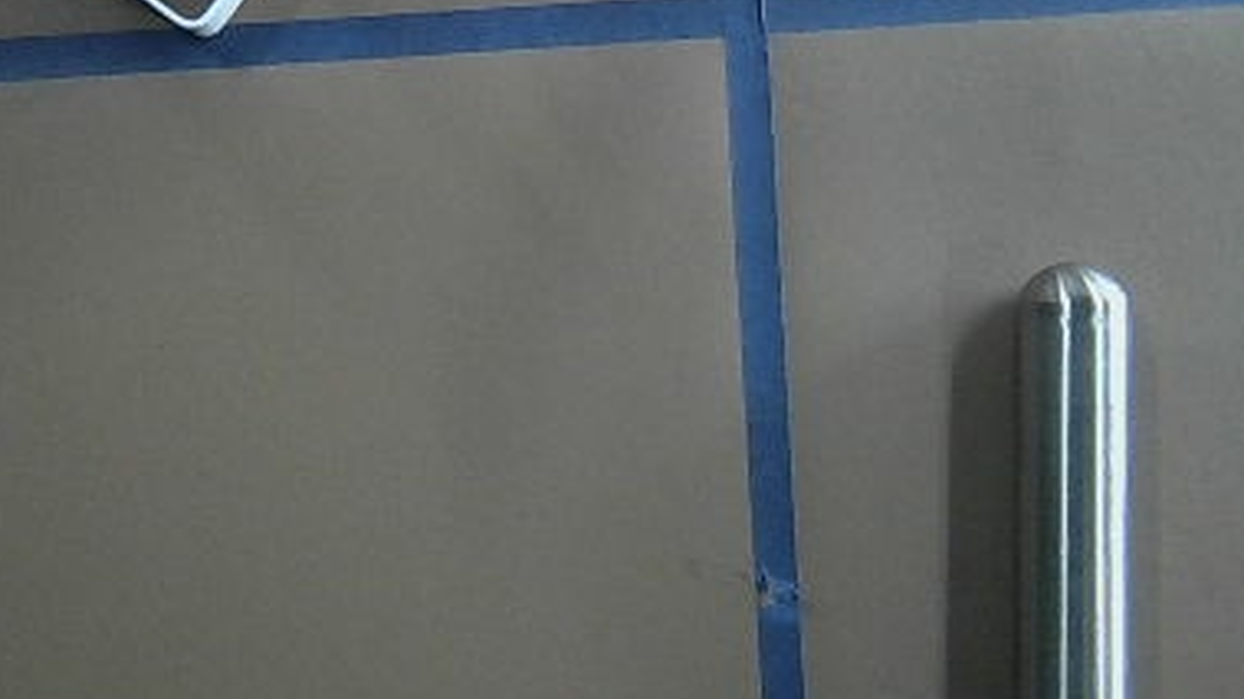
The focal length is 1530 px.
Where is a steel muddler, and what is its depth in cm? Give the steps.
Position in the image: (1071, 680)
Endpoints: (1022, 685), (1130, 685)
Span in the image = 1130 - 1022 = 108 px
Real span ≈ 2.3 cm
Depth = focal length · real span / span in the image = 1530 · 2.3 / 108 = 32.6 cm
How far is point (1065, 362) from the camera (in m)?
0.333
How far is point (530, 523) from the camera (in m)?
0.350
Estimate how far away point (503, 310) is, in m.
0.349
